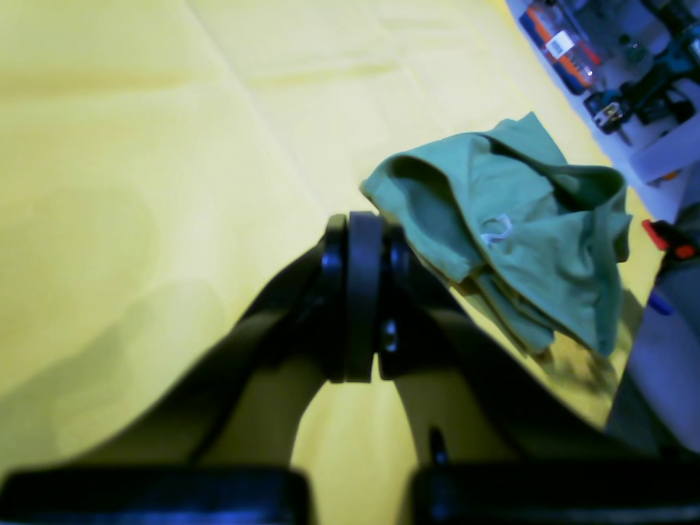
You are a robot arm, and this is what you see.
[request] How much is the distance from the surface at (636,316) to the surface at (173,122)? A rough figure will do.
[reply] Around 55 centimeters
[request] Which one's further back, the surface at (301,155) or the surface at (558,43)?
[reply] The surface at (558,43)
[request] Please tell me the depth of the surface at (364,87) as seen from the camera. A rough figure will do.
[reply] Around 36 centimeters
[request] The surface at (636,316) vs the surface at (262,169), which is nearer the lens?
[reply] The surface at (262,169)
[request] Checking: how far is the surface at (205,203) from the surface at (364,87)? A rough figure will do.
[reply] Around 21 centimeters
